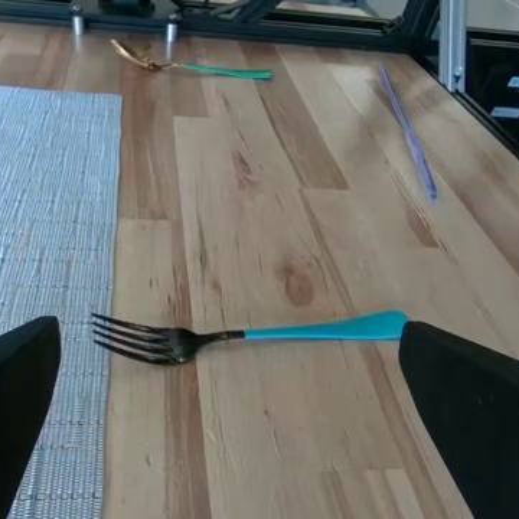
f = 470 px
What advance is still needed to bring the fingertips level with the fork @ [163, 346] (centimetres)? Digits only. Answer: 11.1
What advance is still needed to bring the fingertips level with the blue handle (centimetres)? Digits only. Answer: 13.7
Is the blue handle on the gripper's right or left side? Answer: right
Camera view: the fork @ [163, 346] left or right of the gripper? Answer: left
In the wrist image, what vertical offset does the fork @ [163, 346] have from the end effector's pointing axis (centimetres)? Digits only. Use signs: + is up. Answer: -6.4
